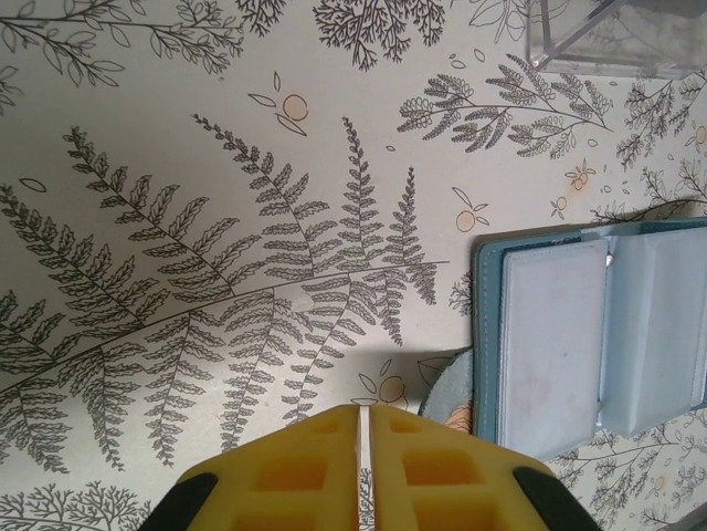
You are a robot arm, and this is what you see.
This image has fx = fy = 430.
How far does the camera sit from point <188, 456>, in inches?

4.9 in, roughly.

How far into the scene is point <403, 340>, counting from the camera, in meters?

It's roughly 0.154 m from the lens.

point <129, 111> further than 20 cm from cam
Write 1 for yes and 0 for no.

0

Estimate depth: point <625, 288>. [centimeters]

It's 19.1 cm away.

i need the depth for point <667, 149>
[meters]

0.210 m.

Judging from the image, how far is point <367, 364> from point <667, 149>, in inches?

Straight line: 7.3 in.

